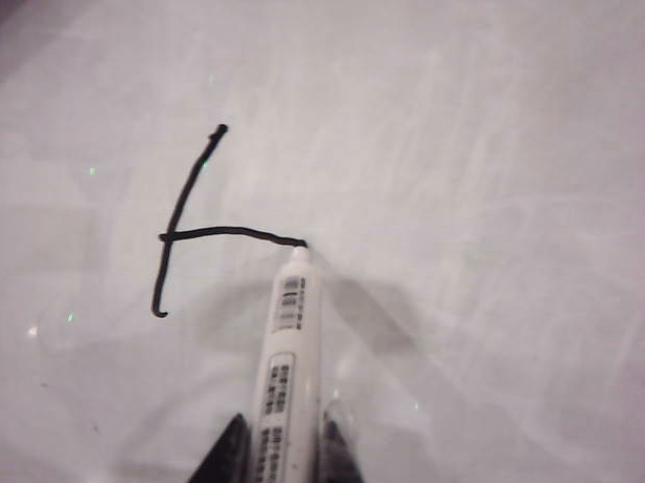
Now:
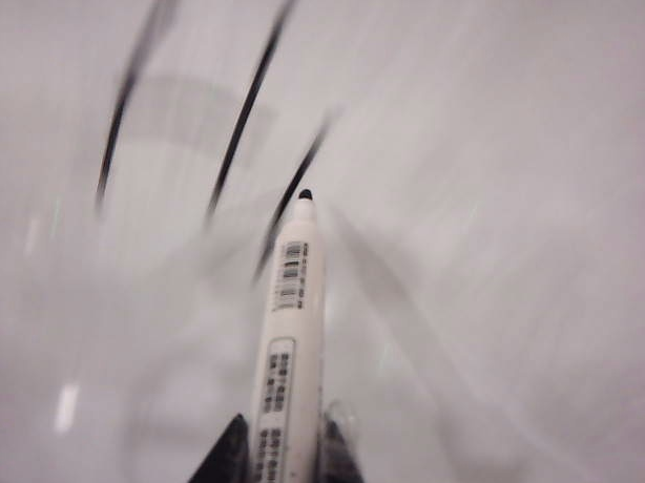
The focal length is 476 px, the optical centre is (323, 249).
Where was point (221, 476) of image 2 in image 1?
on the gripper
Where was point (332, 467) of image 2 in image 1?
on the gripper
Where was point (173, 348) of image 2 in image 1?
hidden
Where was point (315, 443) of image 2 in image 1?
on the gripper
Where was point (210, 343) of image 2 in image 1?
hidden
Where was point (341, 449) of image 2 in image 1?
on the gripper
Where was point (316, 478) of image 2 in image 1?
on the gripper
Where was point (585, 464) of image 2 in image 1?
out of view
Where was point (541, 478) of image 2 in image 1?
out of view
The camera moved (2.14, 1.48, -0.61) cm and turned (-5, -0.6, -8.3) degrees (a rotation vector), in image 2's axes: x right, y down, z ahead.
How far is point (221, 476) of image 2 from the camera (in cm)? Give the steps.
Same point in image 1: it moves with the camera, so can't triangulate
Depth ≈ 7.9 cm
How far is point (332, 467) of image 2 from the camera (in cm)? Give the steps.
Same point in image 1: it moves with the camera, so can't triangulate
Depth ≈ 8.2 cm
